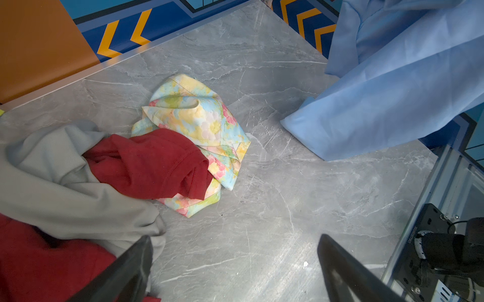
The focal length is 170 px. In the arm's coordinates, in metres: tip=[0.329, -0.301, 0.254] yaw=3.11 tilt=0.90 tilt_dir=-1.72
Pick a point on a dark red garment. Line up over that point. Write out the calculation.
Dark red garment: pixel (153, 166)
Spot straight below the gripper: (215, 235)
Offset right in the image ≈ -0.092 m
Offset up in the image ≈ 0.083 m
Image right, in the arm's axes = (cos(yaw), sin(yaw)) = (cos(3.11), sin(3.11)) = (-1.000, 0.032)
Image up, in the arm's axes = (-sin(yaw), cos(yaw)) = (-0.032, -1.000)
Move = offset right · image right + offset up · image up = -0.092 · (-1.000, 0.032) + 0.083 · (-0.032, -1.000) = (0.089, -0.086) m
New position = tip + move = (0.329, -0.301) + (0.089, -0.086) = (0.418, -0.387) m
Length of the move = √(0.089² + (-0.086)²) = 0.124 m
Lined up before the move (within 0.02 m)? 0.124 ≥ 0.02, so no
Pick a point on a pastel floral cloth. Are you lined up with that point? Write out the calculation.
Pastel floral cloth: pixel (187, 109)
Spot straight below the gripper: (215, 235)
Offset right in the image ≈ -0.056 m
Offset up in the image ≈ 0.170 m
Image right, in the arm's axes = (cos(yaw), sin(yaw)) = (cos(3.11), sin(3.11)) = (-1.000, 0.032)
Image up, in the arm's axes = (-sin(yaw), cos(yaw)) = (-0.032, -1.000)
Move = offset right · image right + offset up · image up = -0.056 · (-1.000, 0.032) + 0.170 · (-0.032, -1.000) = (0.051, -0.172) m
New position = tip + move = (0.329, -0.301) + (0.051, -0.172) = (0.380, -0.473) m
Length of the move = √(0.051² + (-0.172)²) = 0.179 m
Lined up (within 0.02 m)? 0.179 ≥ 0.02, so no
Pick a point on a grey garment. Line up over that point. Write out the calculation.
Grey garment: pixel (54, 196)
Spot straight below the gripper: (215, 235)
Offset right in the image ≈ -0.184 m
Offset up in the image ≈ 0.041 m
Image right, in the arm's axes = (cos(yaw), sin(yaw)) = (cos(3.11), sin(3.11)) = (-1.000, 0.032)
Image up, in the arm's axes = (-sin(yaw), cos(yaw)) = (-0.032, -1.000)
Move = offset right · image right + offset up · image up = -0.184 · (-1.000, 0.032) + 0.041 · (-0.032, -1.000) = (0.183, -0.047) m
New position = tip + move = (0.329, -0.301) + (0.183, -0.047) = (0.512, -0.348) m
Length of the move = √(0.183² + (-0.047)²) = 0.189 m
Lined up before the move (within 0.02 m)? 0.189 ≥ 0.02, so no
